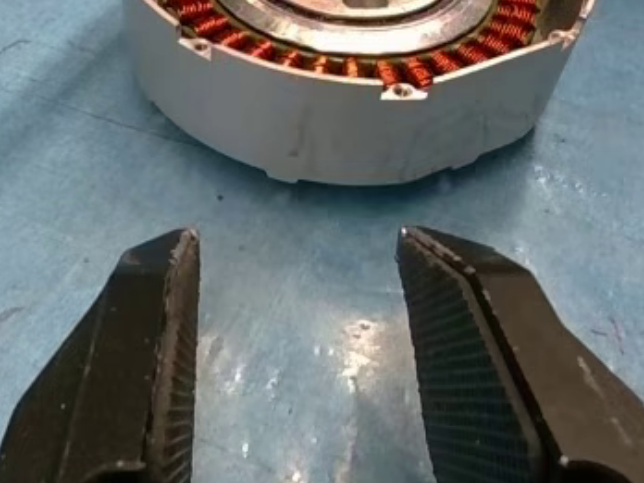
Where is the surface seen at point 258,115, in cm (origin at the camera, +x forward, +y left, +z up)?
(12.0, 1.1, 2.1)

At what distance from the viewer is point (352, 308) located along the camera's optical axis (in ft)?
0.410

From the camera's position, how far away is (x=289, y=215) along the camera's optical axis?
0.450 ft

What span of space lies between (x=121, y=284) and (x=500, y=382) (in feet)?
0.130

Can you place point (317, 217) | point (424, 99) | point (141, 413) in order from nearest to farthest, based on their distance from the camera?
point (141, 413)
point (424, 99)
point (317, 217)

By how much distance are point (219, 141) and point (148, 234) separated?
0.021 metres

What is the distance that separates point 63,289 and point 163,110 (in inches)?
1.59

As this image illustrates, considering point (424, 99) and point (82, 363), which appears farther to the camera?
point (424, 99)

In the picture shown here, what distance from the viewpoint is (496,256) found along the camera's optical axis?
0.085 meters

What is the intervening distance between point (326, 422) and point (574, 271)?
0.055 meters

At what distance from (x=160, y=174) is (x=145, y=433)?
0.284ft

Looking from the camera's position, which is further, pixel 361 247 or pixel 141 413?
pixel 361 247

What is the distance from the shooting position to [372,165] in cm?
12.5

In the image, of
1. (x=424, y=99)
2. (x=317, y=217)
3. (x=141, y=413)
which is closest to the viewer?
(x=141, y=413)

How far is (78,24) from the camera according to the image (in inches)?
6.64

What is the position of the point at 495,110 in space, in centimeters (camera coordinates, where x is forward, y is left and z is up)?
(12.7, -3.0, 2.3)

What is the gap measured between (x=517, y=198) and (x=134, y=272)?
0.293 ft

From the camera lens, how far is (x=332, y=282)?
128mm

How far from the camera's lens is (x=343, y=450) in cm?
10.8

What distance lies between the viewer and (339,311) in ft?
0.407

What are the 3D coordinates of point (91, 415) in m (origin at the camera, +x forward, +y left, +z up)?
(0.062, 0.020, -0.015)

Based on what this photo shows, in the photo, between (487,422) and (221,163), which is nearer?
(487,422)

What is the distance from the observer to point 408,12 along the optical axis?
13.3 centimetres
